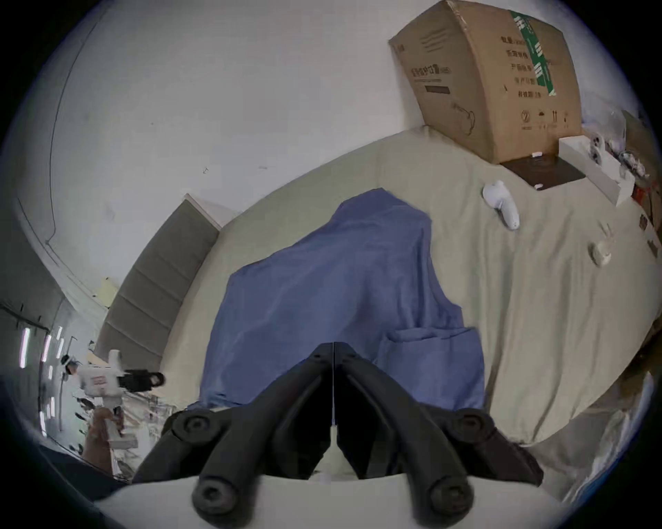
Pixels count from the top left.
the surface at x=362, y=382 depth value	7.0 cm
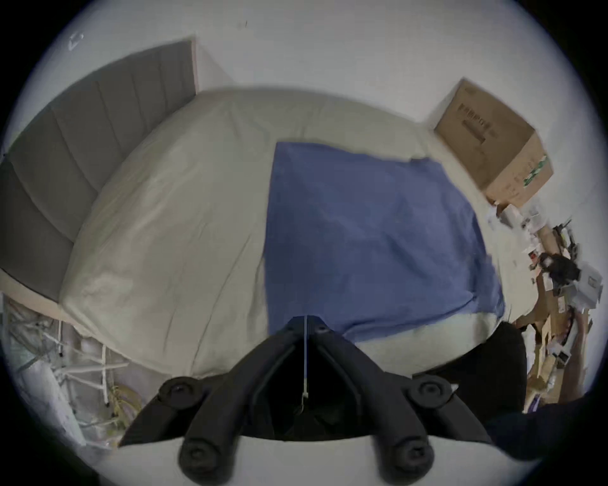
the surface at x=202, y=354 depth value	18.7 cm
